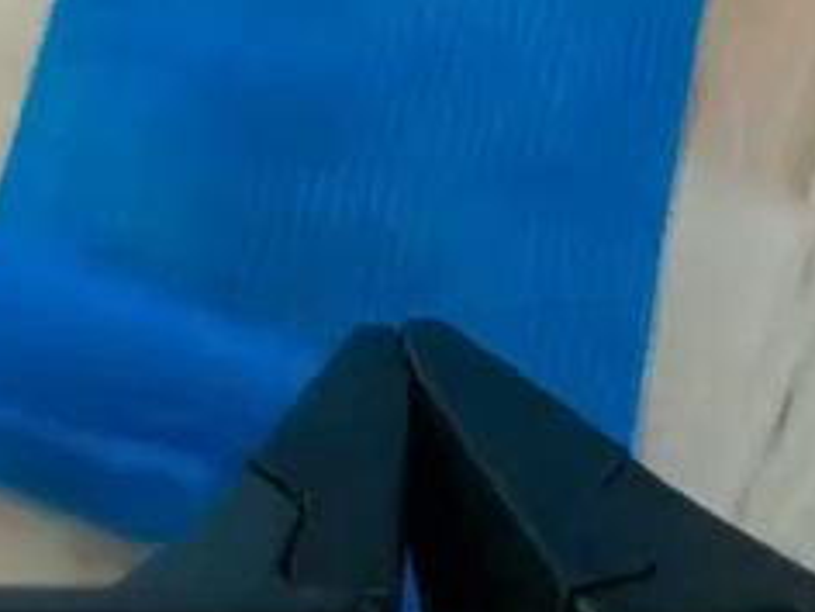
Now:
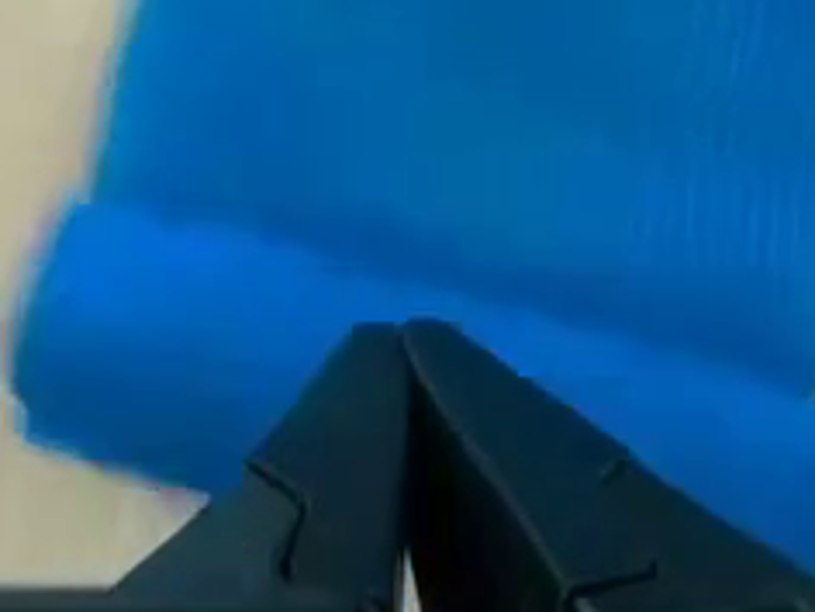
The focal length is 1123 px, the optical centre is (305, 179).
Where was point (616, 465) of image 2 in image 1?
on the gripper
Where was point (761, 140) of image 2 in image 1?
hidden
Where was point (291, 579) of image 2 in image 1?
on the gripper
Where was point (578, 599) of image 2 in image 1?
on the gripper
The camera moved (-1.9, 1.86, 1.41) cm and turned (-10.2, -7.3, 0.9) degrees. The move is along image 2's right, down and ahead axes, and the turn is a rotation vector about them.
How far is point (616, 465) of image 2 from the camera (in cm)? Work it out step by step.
Same point in image 1: it moves with the camera, so can't triangulate
Estimated depth: about 7.4 cm
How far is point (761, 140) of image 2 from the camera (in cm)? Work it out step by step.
Same point in image 1: hidden, so can't triangulate
Estimated depth: about 15.2 cm
